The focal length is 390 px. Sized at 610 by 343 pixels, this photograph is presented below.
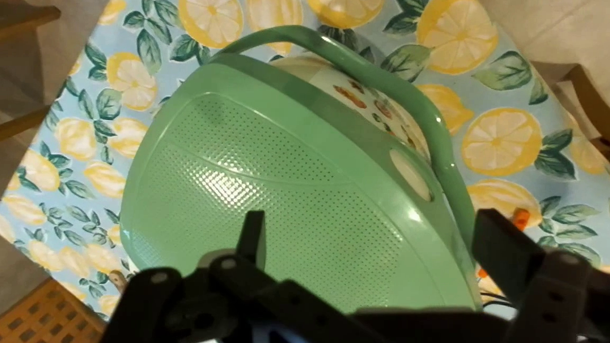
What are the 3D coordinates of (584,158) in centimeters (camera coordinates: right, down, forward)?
(28.1, -1.3, 39.7)

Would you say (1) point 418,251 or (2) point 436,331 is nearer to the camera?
(2) point 436,331

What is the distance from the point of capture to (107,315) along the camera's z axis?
84.0cm

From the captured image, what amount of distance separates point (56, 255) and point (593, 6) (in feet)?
4.151

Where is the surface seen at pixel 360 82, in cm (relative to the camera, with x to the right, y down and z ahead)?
(4.9, -7.9, 34.6)

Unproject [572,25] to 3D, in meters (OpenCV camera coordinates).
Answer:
(0.614, -0.335, 0.908)

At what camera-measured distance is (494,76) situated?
1.278 feet

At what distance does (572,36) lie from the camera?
91.8 cm

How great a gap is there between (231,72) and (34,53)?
63.92 inches

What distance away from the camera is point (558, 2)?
0.897 m

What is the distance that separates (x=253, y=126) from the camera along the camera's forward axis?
0.230 metres

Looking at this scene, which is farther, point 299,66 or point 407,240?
point 299,66

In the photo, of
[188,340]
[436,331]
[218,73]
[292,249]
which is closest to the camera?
[436,331]

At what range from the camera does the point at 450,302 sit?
250 millimetres

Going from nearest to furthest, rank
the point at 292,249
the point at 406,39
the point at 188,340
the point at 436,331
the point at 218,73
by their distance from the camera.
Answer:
1. the point at 436,331
2. the point at 188,340
3. the point at 218,73
4. the point at 292,249
5. the point at 406,39

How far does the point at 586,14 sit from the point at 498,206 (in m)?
0.719

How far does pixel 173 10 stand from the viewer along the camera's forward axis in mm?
459

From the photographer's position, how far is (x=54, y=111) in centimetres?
57.9

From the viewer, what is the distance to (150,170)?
259 mm

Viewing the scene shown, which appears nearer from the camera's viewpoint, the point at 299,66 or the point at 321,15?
the point at 299,66

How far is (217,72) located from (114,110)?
0.387 meters

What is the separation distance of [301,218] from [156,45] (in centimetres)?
35.6
